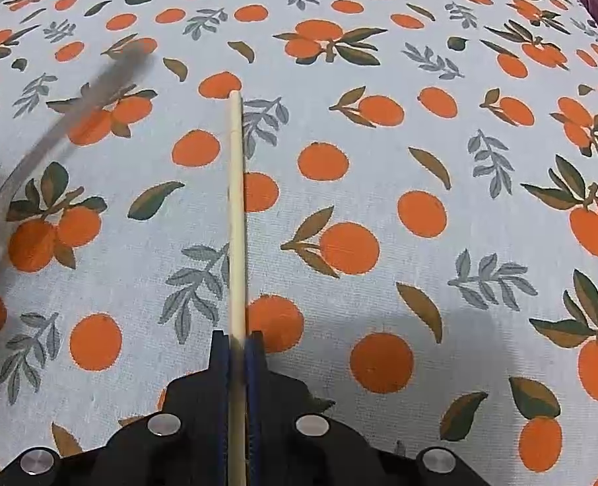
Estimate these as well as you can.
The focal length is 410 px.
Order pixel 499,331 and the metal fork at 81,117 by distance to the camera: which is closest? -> pixel 499,331
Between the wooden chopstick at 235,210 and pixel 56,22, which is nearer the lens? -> the wooden chopstick at 235,210
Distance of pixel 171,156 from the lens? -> 16.6 cm
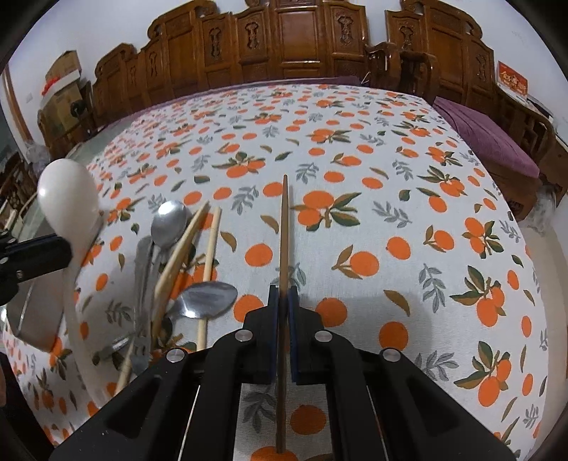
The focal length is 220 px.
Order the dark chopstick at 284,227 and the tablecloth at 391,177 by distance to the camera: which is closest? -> the dark chopstick
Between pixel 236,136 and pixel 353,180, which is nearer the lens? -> pixel 353,180
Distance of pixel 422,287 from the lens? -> 13.3 cm
